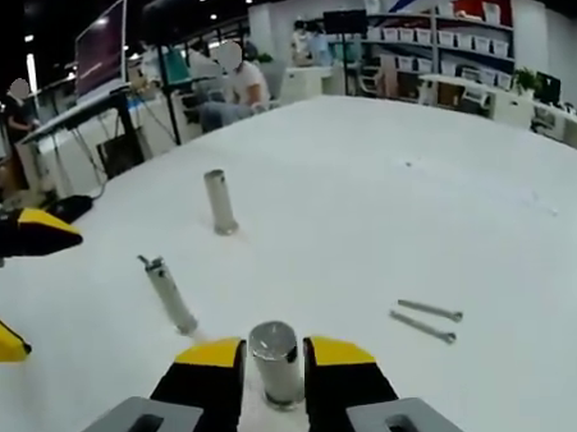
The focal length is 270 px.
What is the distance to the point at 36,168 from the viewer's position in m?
2.206

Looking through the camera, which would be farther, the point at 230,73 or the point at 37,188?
the point at 37,188

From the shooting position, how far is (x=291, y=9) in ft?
14.682

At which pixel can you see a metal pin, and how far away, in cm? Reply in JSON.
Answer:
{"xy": [278, 368], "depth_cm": 9.8}

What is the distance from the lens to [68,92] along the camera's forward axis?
3.320 m

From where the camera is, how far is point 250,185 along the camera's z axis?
1.192ft

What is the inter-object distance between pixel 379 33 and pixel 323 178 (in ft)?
17.622

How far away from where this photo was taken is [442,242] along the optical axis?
9.15 inches

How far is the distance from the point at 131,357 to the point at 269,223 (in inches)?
7.38

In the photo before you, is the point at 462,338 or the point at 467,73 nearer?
the point at 462,338

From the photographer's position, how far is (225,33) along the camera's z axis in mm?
4841

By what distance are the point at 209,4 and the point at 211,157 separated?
6127mm

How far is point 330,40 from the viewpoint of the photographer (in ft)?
12.012

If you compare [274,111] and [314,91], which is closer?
[274,111]

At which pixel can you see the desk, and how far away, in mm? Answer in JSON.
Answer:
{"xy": [381, 201], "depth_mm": 303}

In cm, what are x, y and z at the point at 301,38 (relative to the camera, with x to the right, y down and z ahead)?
(28.8, -313.0, 406.8)

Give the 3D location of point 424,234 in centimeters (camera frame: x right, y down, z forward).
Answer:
(13.4, 1.8, 24.5)

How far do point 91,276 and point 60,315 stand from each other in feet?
0.191

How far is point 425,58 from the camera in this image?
3.839 meters
